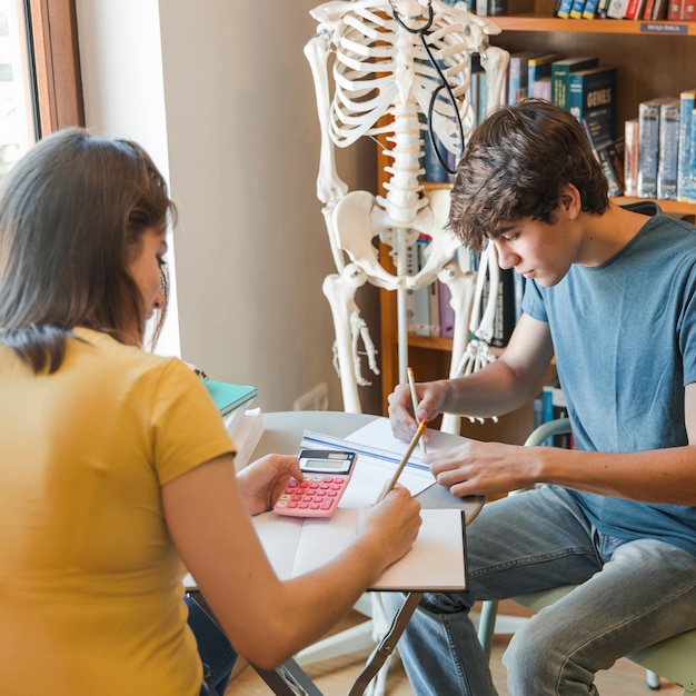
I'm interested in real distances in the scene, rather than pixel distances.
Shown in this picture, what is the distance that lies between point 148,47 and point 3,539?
4.23 feet

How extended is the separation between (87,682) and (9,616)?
0.10 m

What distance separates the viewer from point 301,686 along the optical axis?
139 cm

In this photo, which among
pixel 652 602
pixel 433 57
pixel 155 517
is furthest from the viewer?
pixel 433 57

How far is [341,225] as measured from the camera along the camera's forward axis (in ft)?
7.04

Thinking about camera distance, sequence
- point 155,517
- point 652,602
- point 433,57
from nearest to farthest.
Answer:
point 155,517 → point 652,602 → point 433,57

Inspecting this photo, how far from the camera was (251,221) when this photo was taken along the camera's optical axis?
7.67 feet

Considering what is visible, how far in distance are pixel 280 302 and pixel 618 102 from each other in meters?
0.94

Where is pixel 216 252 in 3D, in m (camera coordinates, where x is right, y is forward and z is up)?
(-0.29, 2.23, 0.21)

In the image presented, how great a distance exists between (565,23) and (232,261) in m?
0.88

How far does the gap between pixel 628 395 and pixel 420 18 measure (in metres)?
0.84

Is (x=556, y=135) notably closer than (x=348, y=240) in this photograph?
Yes

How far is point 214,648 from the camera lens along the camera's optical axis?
1.46 m

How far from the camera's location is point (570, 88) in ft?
7.57

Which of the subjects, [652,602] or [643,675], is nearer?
[652,602]

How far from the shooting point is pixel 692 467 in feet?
4.77

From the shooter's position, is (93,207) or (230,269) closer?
(93,207)

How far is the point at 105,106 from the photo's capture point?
2.10 meters

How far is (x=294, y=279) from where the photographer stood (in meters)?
2.52

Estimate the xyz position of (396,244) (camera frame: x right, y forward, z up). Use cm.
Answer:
(11, 230, 23)

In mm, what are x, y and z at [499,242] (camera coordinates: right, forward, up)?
(238, 1605, 165)

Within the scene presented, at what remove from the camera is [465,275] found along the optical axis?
215cm

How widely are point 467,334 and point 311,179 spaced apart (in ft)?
2.10
